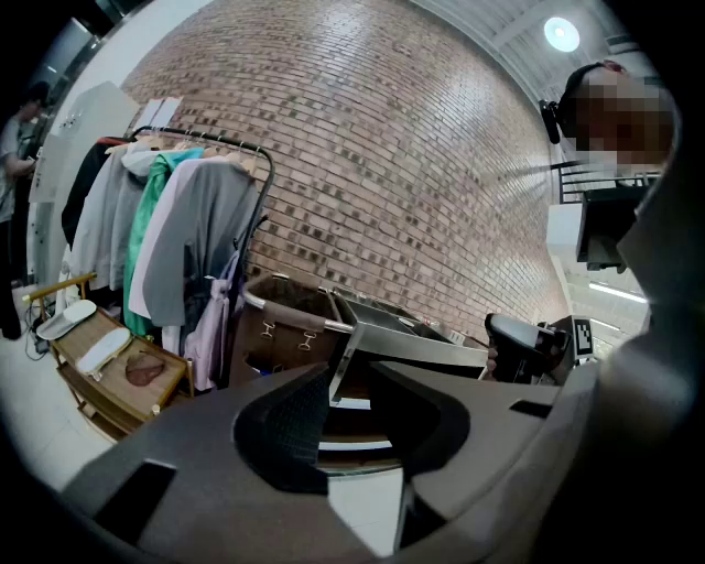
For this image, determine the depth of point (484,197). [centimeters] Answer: In this image, the depth of point (484,197) is roughly 108.3 cm.
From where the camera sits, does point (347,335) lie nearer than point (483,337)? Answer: yes
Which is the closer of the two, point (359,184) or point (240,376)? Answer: In the depth comparison of point (359,184) and point (240,376), the closer one is point (240,376).
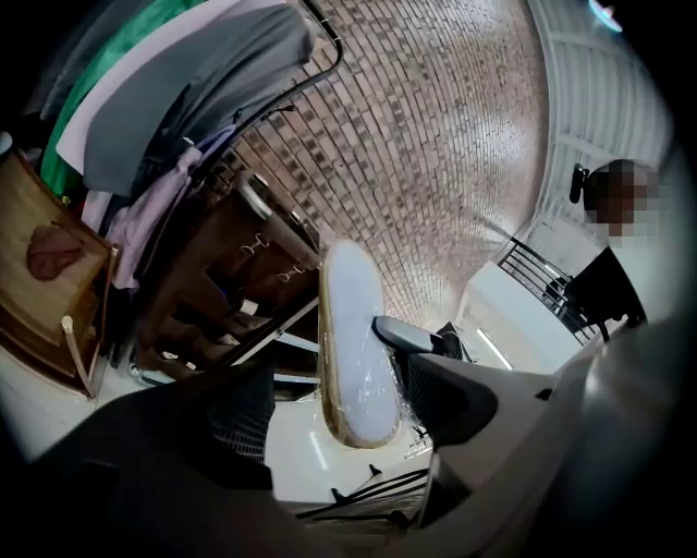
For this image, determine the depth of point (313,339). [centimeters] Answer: In this image, the depth of point (313,339) is roughly 66.7 cm.
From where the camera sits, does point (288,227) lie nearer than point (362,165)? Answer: yes
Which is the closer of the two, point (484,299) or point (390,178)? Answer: In the depth comparison of point (484,299) and point (390,178), the closer one is point (390,178).
